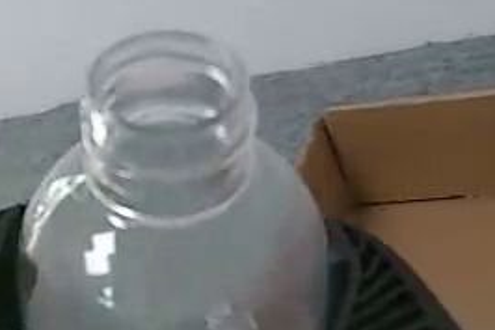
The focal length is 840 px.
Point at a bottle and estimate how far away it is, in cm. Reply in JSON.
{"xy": [172, 280], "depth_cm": 10.8}
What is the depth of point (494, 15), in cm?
46.6
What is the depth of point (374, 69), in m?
0.486
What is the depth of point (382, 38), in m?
0.494
